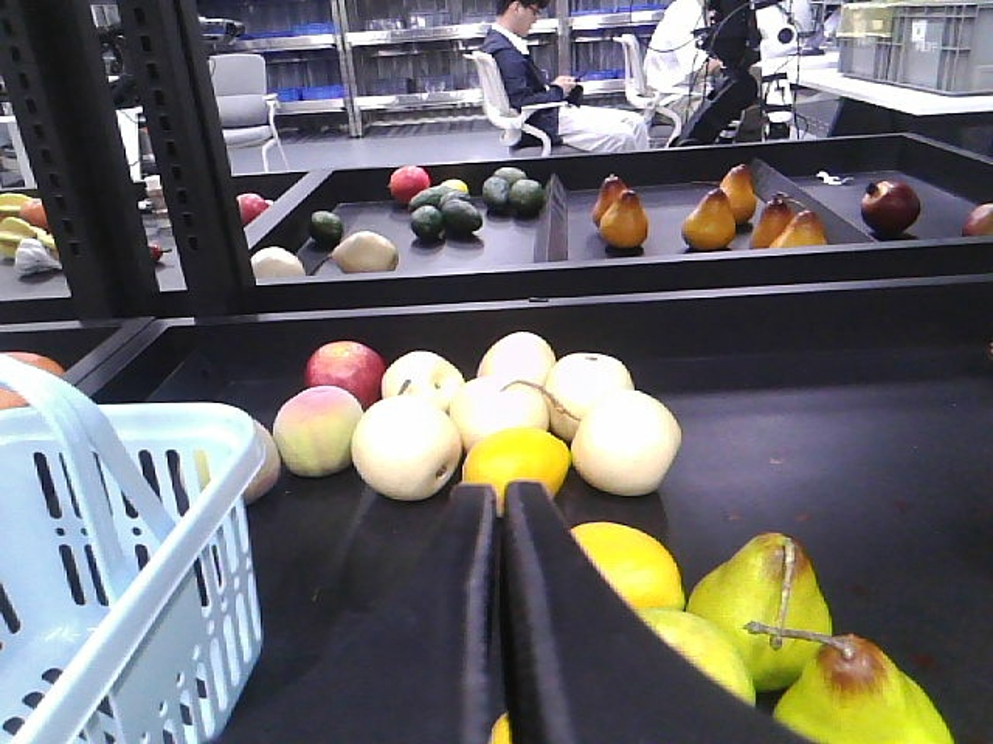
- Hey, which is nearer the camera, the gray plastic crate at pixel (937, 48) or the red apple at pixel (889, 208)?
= red apple
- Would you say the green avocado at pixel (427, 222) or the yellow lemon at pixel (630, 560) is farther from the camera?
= green avocado
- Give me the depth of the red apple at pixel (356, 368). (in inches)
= 28.2
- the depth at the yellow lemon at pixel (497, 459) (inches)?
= 22.2
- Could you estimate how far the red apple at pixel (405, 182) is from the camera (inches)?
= 58.2
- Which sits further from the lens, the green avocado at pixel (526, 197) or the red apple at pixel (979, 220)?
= green avocado
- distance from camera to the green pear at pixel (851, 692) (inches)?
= 12.9
